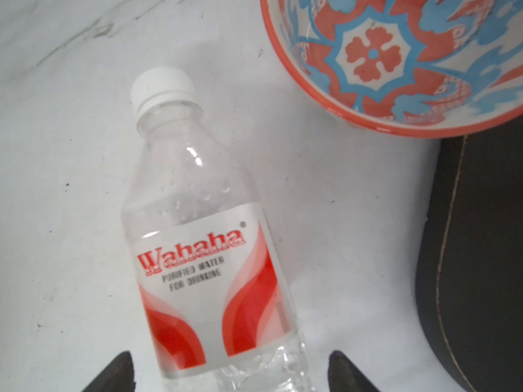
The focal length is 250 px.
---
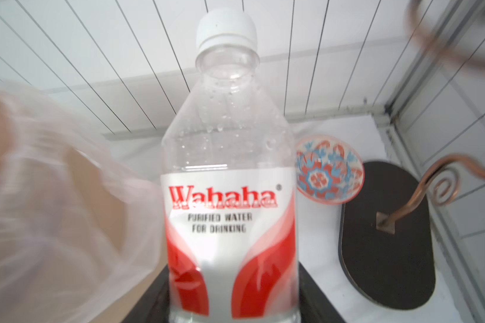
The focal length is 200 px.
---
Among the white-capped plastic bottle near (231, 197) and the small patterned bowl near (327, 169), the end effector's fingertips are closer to the white-capped plastic bottle.
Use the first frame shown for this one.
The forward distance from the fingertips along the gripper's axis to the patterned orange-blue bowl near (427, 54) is 4 inches.
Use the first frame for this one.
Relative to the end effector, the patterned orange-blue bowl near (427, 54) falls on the right.
